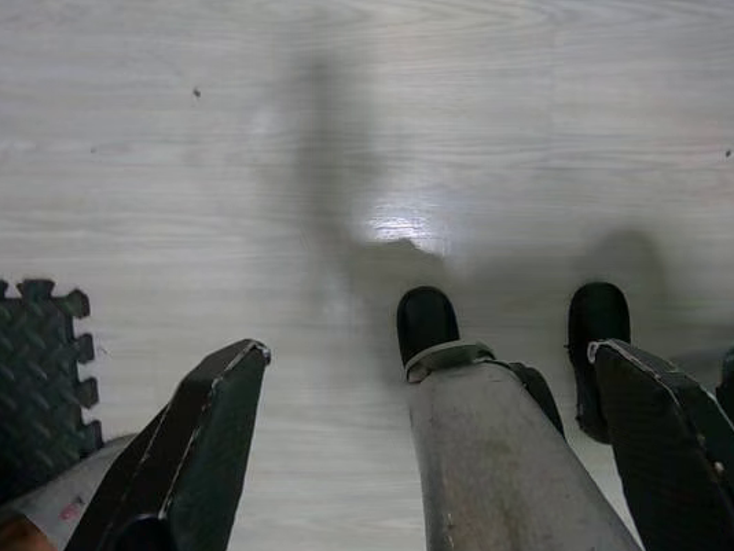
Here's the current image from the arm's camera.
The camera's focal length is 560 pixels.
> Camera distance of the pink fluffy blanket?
This image doesn't seem to have a pink fluffy blanket in it.
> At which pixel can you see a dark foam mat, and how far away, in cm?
<10, 370>, 68.5cm
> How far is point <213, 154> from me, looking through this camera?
66.0cm
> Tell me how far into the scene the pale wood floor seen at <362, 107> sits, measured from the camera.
64.4cm
